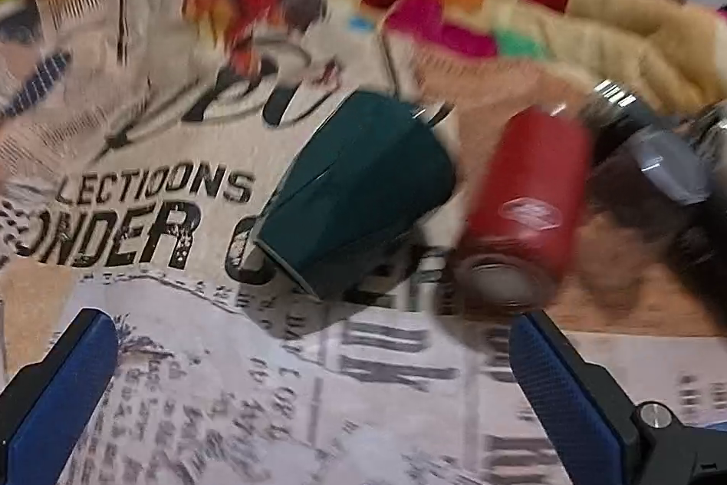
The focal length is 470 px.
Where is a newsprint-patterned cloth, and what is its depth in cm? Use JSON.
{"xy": [235, 416], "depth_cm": 18.3}
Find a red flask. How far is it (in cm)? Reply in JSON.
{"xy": [526, 215], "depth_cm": 19.4}
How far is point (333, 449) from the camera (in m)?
0.178
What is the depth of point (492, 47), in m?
0.549
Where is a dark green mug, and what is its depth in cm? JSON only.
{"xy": [357, 196], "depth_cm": 19.4}
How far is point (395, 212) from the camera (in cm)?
20.3
